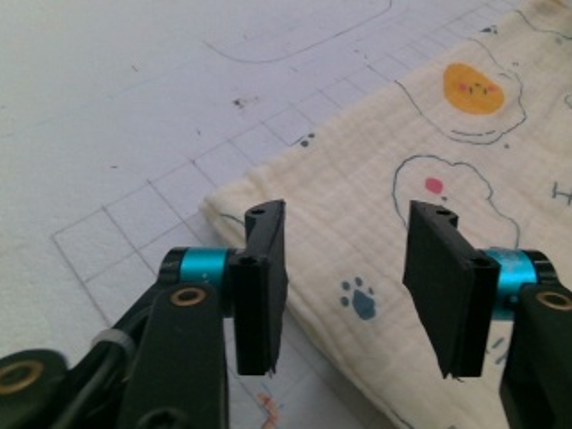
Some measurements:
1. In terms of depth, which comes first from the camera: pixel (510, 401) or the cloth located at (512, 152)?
pixel (510, 401)
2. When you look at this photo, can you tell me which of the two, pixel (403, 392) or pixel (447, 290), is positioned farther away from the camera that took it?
pixel (403, 392)
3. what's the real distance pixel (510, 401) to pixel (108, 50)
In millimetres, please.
227 mm
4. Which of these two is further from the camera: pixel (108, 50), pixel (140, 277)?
pixel (108, 50)
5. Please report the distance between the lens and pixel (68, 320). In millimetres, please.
128 mm
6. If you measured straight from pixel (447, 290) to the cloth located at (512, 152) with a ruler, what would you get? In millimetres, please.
147 mm
